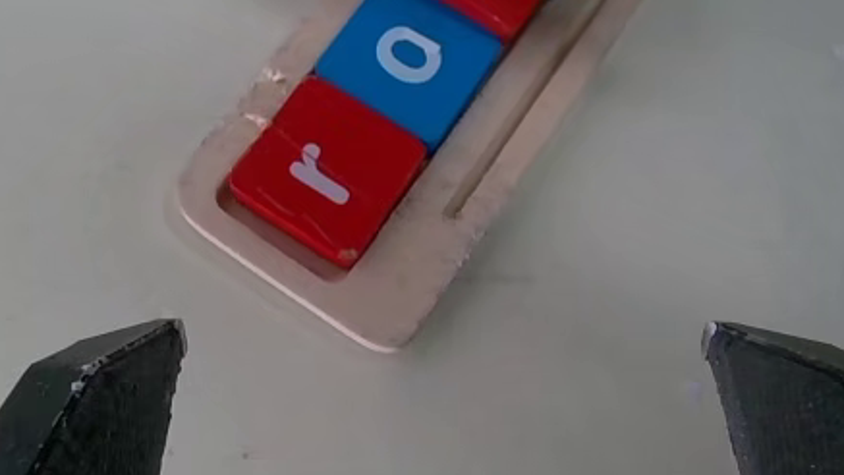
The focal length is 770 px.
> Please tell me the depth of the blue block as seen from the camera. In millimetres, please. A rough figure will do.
163 millimeters
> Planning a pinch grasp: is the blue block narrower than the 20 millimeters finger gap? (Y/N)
N
